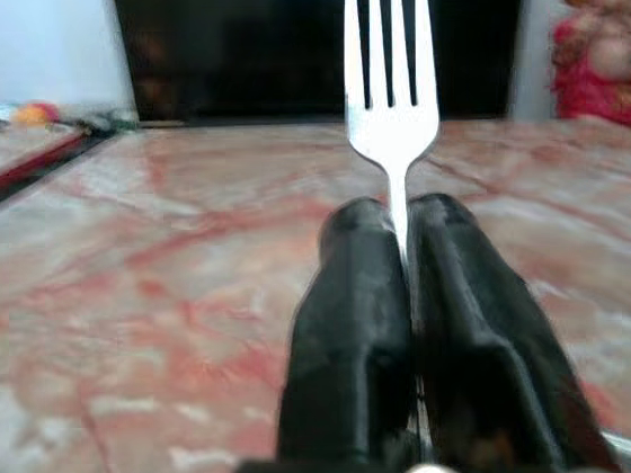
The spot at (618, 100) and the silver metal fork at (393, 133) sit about 1.30 metres from each other.
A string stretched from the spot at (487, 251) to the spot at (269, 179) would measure 0.53 metres.
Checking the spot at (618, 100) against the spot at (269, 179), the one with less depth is the spot at (269, 179).
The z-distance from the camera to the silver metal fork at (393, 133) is 0.11 metres.
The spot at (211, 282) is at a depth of 0.38 metres.
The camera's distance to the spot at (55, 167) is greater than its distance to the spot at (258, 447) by 0.52 metres.
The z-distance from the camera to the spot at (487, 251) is 0.08 metres.
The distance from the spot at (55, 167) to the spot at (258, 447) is 0.68 metres.
